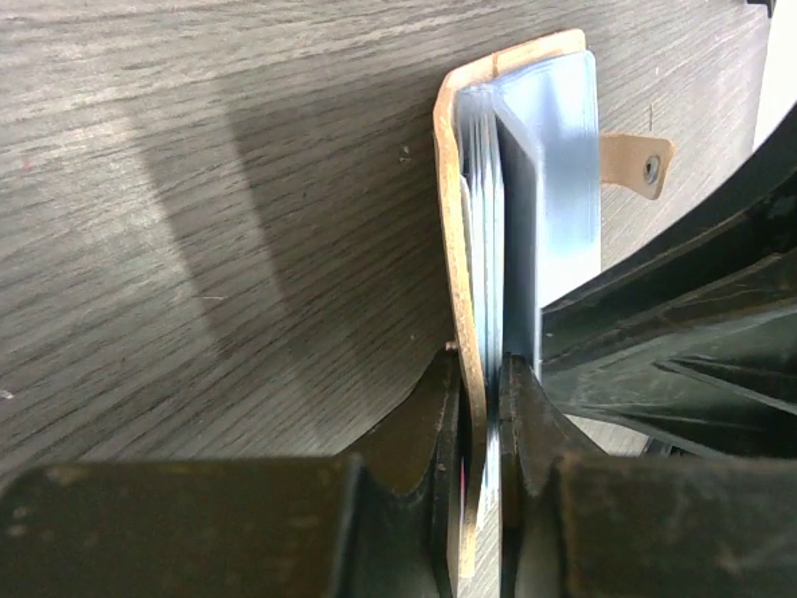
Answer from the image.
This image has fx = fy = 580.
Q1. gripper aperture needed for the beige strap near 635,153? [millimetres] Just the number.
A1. 19

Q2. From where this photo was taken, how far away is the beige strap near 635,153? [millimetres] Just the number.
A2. 217

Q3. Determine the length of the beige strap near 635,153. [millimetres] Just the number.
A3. 27

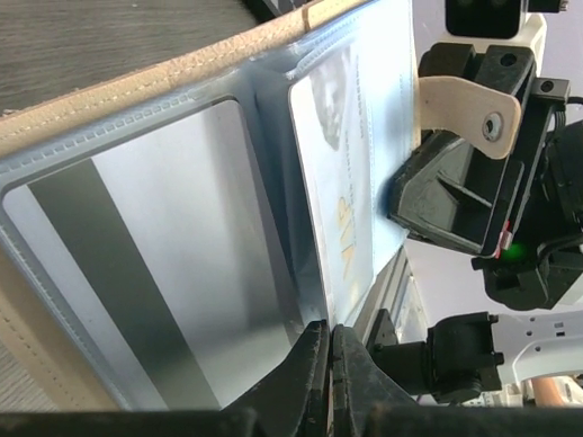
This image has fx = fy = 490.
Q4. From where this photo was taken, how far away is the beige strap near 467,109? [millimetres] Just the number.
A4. 175

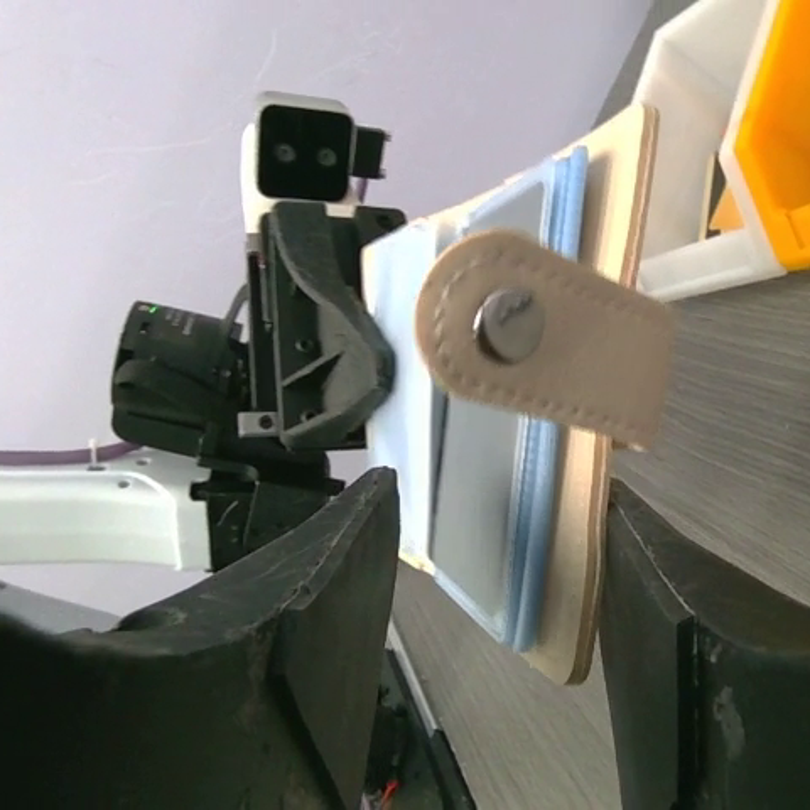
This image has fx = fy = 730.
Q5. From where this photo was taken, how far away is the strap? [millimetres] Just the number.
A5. 112

